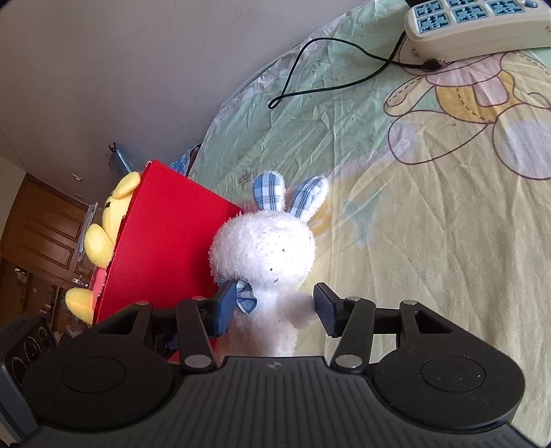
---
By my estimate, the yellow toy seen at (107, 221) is 8.2 inches from the camera.
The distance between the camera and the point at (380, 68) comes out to 8.7 inches.
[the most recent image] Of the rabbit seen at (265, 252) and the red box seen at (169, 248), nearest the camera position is the rabbit.
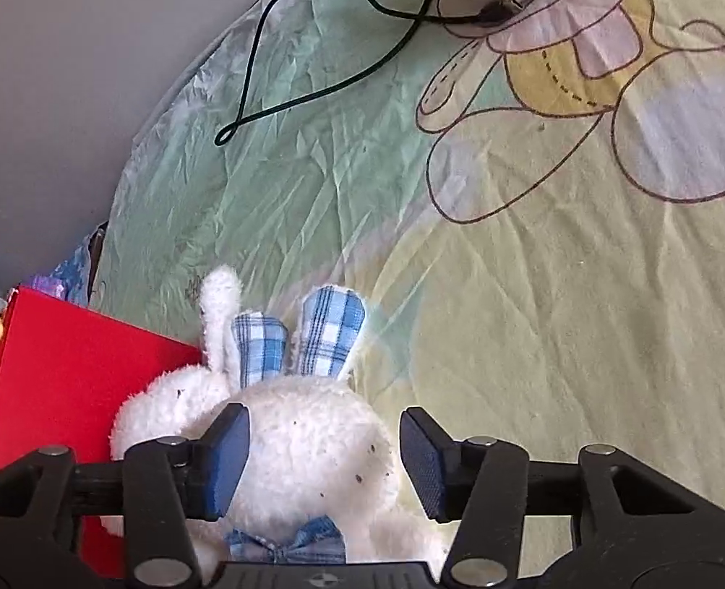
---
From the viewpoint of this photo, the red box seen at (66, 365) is 10.3 inches away.
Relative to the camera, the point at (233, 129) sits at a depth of 16.5 inches.
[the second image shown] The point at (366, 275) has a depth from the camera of 9.6 inches.
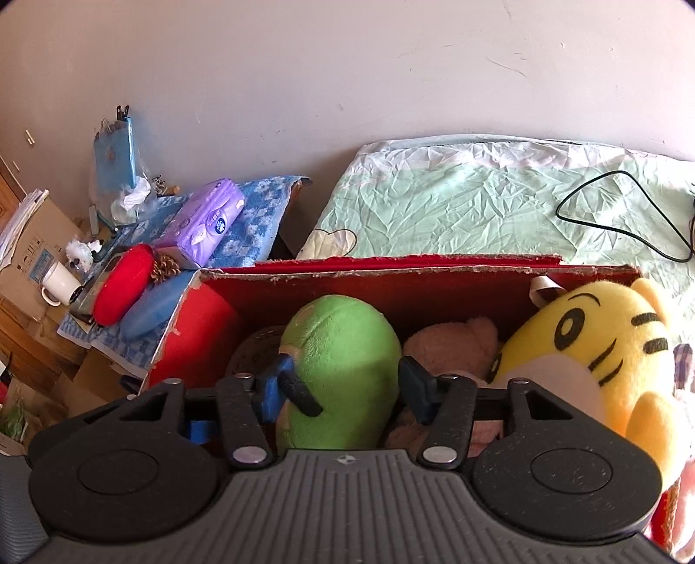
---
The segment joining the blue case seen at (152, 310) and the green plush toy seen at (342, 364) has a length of 14.2 inches.
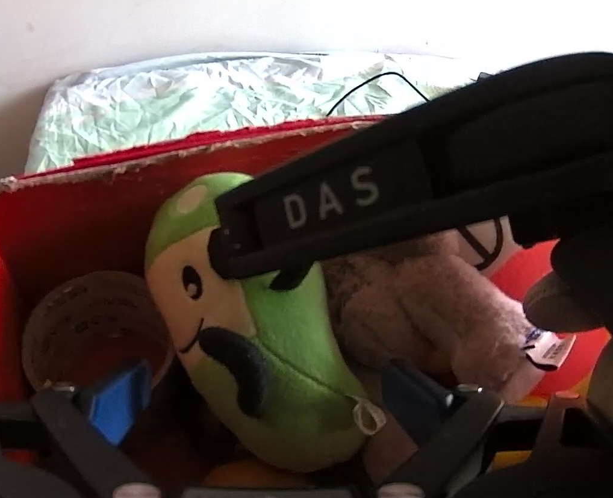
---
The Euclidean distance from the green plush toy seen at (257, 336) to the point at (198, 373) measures 1.1 inches.
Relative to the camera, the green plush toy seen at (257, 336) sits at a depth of 5.8 inches.
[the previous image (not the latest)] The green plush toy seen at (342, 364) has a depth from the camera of 6.0 inches.
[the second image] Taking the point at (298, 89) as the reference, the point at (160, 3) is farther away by 4.7 inches.
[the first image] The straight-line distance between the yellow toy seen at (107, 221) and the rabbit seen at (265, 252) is 6.8 inches.
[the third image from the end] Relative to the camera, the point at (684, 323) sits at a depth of 5.4 inches.
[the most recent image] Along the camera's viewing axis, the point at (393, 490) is 2.5 inches out.
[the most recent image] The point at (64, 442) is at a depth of 2.7 inches.
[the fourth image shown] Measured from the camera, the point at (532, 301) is 4.3 inches away.
